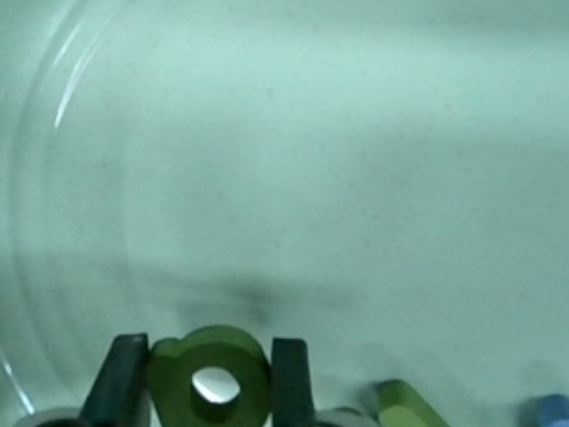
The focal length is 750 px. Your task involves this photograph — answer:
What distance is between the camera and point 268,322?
0.17 metres

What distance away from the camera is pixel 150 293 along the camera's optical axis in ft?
0.58

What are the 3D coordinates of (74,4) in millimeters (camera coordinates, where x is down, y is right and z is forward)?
(-40, -41, 139)

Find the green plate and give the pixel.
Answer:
(402, 41)

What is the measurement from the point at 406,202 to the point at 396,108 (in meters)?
0.02

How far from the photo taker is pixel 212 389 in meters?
0.16

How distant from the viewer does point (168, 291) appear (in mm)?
175

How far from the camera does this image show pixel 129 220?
0.17 m

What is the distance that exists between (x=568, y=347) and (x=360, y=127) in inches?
2.66

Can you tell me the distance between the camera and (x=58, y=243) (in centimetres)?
16.9

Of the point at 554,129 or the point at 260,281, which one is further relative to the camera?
the point at 260,281

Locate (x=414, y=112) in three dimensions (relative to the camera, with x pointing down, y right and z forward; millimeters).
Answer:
(-20, 26, 149)

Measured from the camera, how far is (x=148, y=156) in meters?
0.16

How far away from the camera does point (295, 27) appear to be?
0.14m

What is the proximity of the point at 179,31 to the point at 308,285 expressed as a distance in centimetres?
6.3

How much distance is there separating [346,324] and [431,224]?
3.1 cm
